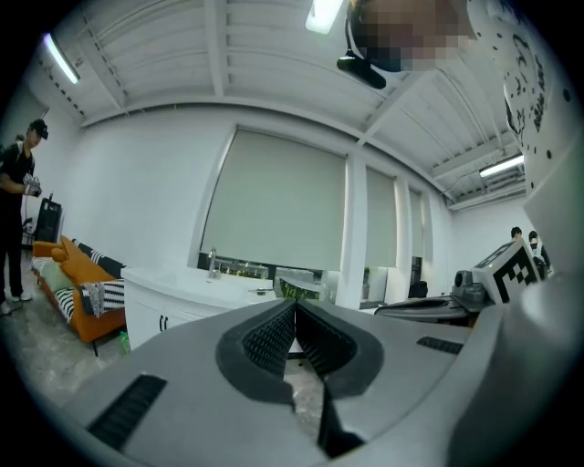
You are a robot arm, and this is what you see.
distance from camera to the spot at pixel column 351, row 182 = 1.6 m
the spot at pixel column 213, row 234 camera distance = 1.2 m
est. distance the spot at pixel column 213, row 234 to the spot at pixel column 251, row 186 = 0.6 m
